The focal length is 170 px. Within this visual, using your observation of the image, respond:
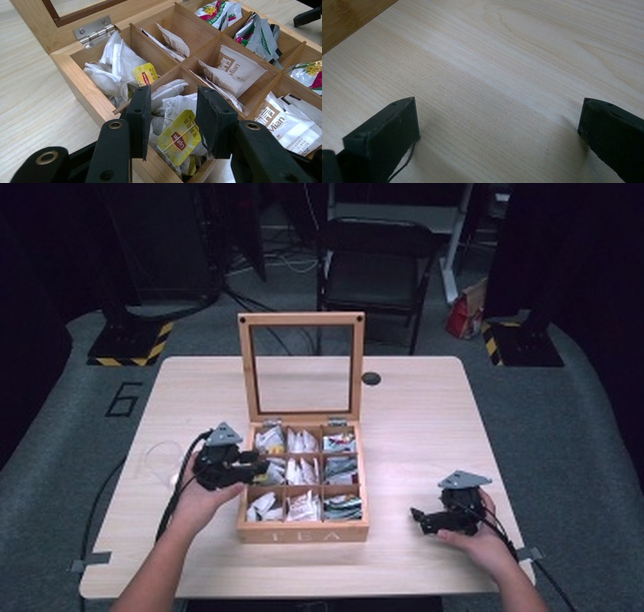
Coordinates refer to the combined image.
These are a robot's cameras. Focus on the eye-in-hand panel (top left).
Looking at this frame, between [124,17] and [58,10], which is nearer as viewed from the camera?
[58,10]

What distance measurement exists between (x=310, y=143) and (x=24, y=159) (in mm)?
273

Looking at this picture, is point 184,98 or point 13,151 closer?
point 184,98

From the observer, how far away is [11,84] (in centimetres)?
20.3

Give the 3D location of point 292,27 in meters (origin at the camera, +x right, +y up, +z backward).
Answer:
(0.273, 0.133, -0.338)

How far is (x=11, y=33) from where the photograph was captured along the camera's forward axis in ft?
0.812

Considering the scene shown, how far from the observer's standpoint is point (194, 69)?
0.168 meters

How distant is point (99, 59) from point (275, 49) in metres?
0.174

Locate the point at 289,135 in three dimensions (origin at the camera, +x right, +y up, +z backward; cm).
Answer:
(11.7, -4.0, -15.0)

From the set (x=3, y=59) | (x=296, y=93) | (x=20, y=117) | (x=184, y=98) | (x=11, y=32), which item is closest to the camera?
(x=184, y=98)

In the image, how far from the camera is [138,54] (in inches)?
7.24

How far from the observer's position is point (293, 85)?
0.154m

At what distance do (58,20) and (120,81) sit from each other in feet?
0.244

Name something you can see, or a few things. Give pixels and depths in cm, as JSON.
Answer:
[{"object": "yellow-tagged white tea bag", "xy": [178, 139], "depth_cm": 10.8}]

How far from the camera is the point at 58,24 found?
0.138m

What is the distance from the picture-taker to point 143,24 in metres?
0.183

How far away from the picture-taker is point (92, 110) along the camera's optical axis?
14.1 centimetres

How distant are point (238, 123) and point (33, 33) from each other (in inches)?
6.34
